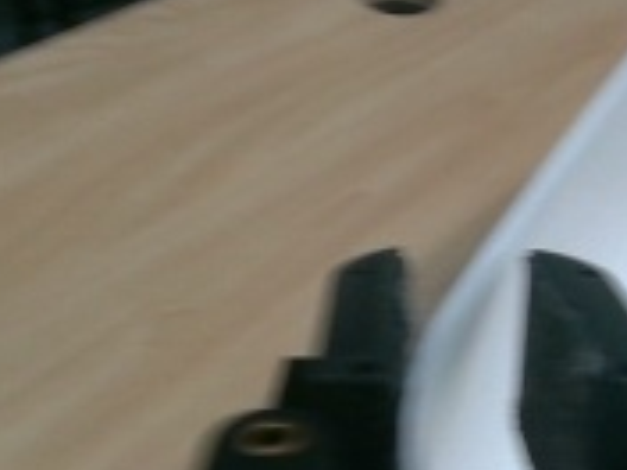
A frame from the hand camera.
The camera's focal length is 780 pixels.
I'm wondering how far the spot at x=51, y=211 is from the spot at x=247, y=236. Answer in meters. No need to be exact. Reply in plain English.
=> Estimated: 0.08 meters.
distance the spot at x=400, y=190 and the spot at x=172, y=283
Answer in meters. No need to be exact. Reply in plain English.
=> Best guess: 0.10 meters.
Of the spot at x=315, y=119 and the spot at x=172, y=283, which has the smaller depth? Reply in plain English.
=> The spot at x=172, y=283, I think.
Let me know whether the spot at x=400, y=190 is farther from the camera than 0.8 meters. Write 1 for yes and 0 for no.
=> 0
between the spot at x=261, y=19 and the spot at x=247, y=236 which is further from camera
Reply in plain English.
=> The spot at x=261, y=19 is the farther one.
